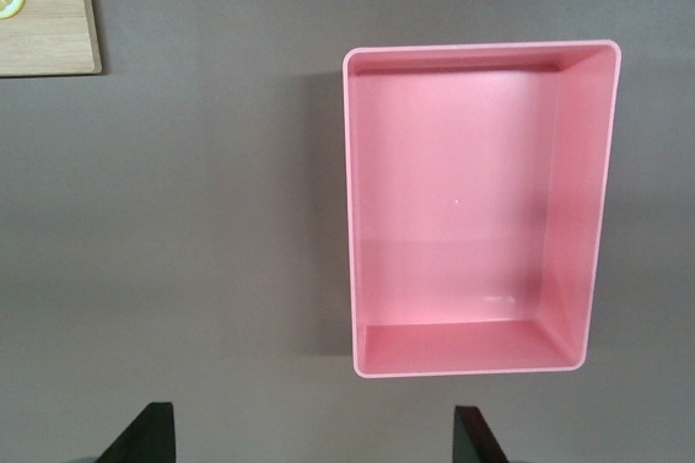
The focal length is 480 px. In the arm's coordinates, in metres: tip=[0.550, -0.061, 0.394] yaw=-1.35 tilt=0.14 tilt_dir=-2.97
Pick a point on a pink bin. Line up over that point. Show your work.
Pink bin: at (477, 143)
Going straight down, the gripper lands at: (340, 207)
Error right in the picture ≈ 0.152 m
Error up in the picture ≈ 0.071 m
Picture right, in the arm's axes = (cos(yaw), sin(yaw)) = (cos(-1.35), sin(-1.35)) = (0.219, -0.976)
Picture up, in the arm's axes = (-sin(yaw), cos(yaw)) = (0.976, 0.219)
Move = error right · picture right + error up · picture up = 0.152 · (0.219, -0.976) + 0.071 · (0.976, 0.219) = (0.103, -0.133) m
Goal = tip + move = (0.550, -0.061) + (0.103, -0.133) = (0.653, -0.194) m
Distance to move = √(0.103² + (-0.133)²) = 0.168 m
Lined up already (within 0.02 m)? 0.168 ≥ 0.02, so no
